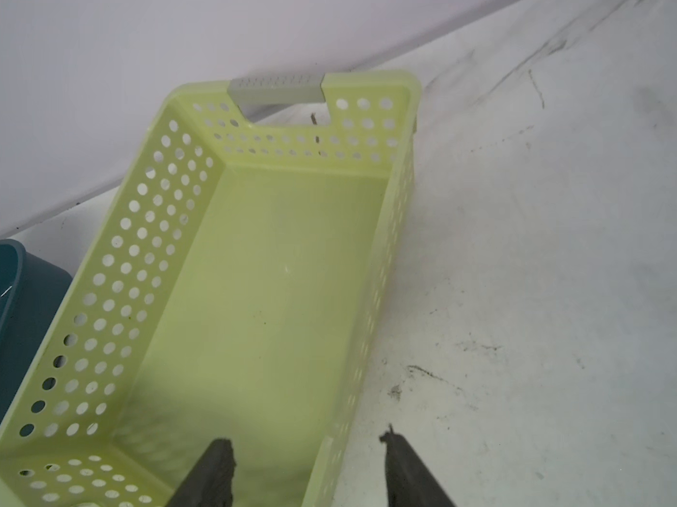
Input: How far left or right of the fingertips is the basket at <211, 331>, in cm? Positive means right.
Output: -7.5
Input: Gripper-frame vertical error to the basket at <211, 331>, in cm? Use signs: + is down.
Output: 8.1
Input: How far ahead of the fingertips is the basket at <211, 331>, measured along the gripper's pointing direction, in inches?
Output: 6.3
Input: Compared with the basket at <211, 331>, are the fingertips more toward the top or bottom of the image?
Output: bottom
